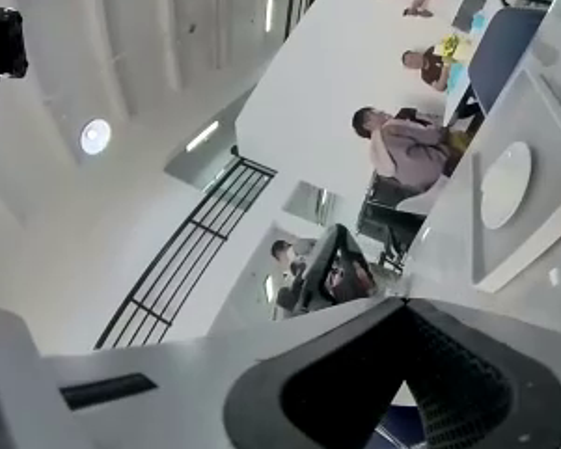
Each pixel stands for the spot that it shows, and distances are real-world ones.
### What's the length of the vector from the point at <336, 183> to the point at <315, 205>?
Approx. 1.24 m

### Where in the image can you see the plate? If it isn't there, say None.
<507, 185>

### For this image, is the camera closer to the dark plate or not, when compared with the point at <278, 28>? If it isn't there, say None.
None

